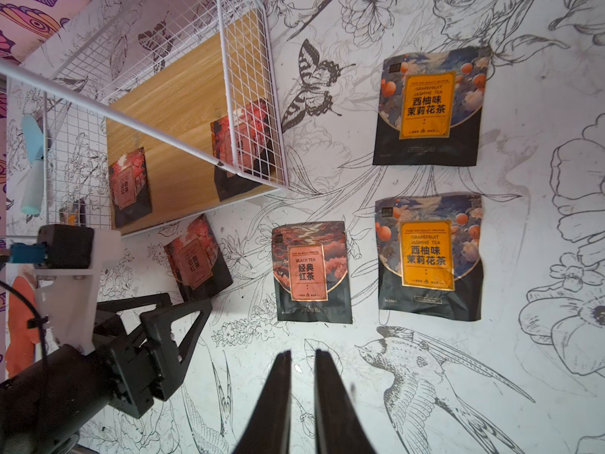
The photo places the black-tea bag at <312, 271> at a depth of 249 mm.
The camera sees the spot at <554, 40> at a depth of 178 mm.
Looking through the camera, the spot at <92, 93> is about 431 mm away.
